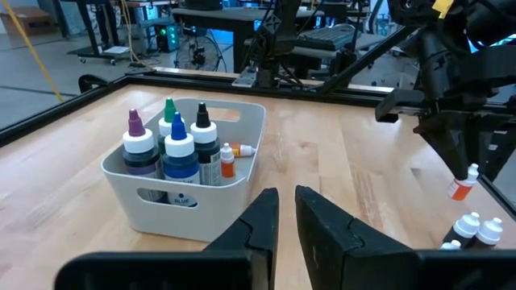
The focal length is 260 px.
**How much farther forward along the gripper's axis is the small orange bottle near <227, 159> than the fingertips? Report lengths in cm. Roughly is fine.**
~22 cm

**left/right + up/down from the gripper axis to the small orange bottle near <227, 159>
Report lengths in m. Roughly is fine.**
0.05 m to the left and 0.08 m down

